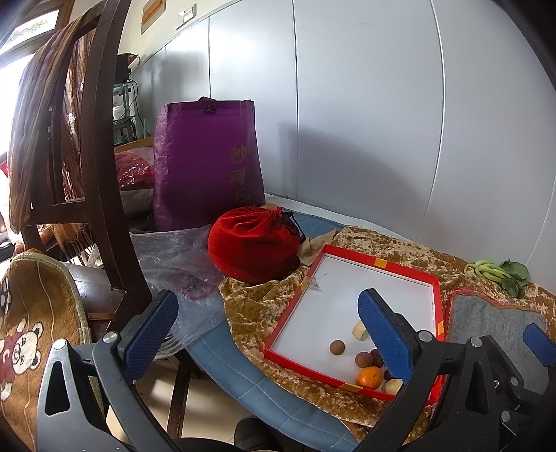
measured depth of point x=318, y=107: 49 cm.
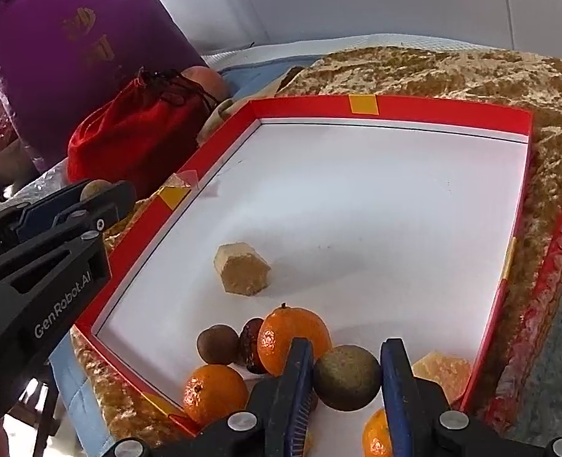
measured depth of point x=401, y=75: 34 cm.
